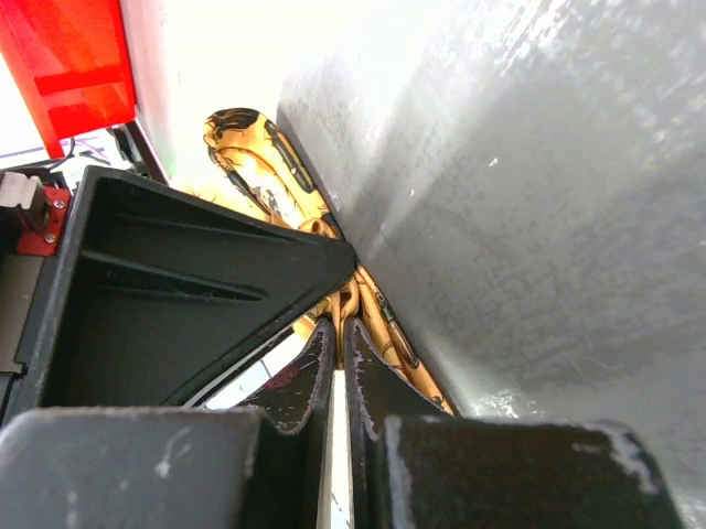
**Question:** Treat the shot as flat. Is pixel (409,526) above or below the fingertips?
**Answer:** Pixel (409,526) appears below the fingertips in the shot.

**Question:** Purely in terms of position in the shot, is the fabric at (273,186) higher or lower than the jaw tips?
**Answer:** The fabric at (273,186) is higher in the shot.

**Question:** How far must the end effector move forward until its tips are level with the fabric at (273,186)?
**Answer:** 4.2 centimeters.

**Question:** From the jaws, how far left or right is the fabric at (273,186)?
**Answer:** Roughly 2.5 centimeters left for the fabric at (273,186).

